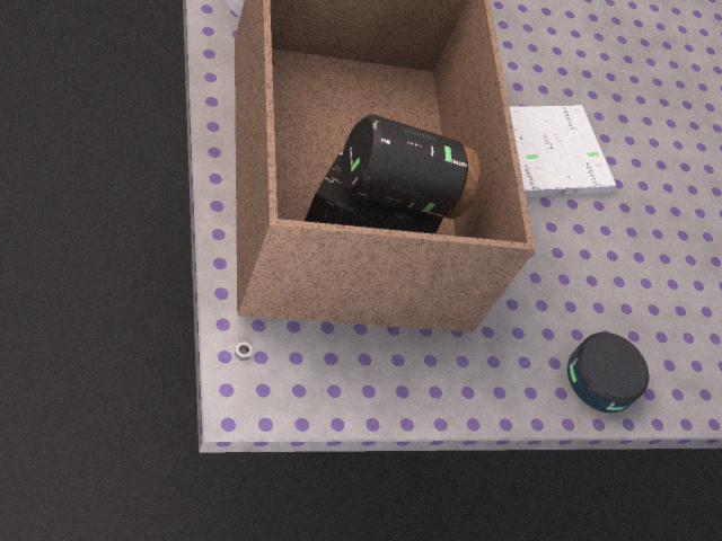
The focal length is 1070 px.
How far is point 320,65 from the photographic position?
1306mm

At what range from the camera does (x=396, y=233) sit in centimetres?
99.1

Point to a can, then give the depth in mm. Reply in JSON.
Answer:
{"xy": [607, 372], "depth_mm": 1141}

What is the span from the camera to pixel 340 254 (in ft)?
3.310

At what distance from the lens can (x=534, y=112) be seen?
4.421 feet

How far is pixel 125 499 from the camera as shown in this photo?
162.9cm

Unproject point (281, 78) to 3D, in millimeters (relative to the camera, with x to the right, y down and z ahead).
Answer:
(-95, -230, 1278)

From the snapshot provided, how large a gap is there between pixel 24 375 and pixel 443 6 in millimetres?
899

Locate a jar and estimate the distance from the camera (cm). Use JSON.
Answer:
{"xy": [408, 168], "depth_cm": 104.7}

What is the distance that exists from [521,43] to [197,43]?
1.445ft

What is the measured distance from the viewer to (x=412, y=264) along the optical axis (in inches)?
40.69

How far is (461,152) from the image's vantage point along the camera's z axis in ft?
3.544

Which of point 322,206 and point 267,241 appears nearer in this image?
point 267,241

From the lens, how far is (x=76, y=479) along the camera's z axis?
5.333 ft

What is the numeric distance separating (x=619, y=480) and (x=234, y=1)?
1094mm

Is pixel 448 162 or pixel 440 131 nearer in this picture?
pixel 448 162

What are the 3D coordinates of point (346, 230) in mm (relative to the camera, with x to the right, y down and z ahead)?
(-13, -37, 978)

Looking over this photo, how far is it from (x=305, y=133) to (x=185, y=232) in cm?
71.4

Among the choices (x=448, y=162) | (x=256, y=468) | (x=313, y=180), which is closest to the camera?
(x=448, y=162)
